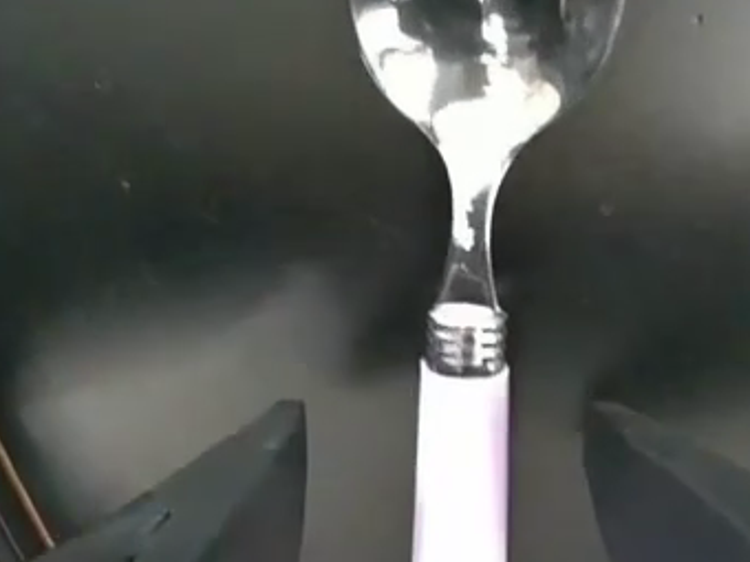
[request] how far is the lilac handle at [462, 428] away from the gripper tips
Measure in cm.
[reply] 0.9cm.
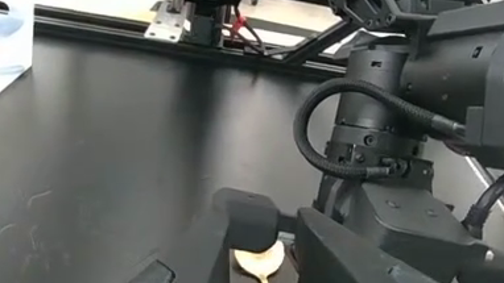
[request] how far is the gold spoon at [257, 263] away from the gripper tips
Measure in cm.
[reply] 23.1cm.
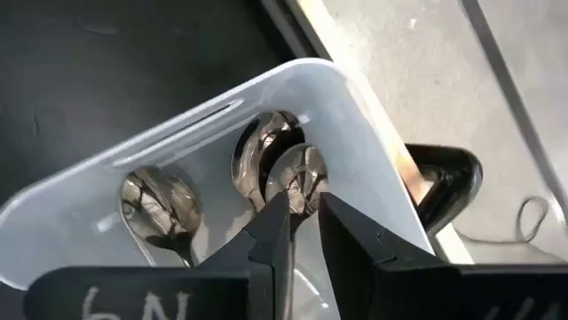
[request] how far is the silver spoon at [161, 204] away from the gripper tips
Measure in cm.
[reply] 8.5cm.
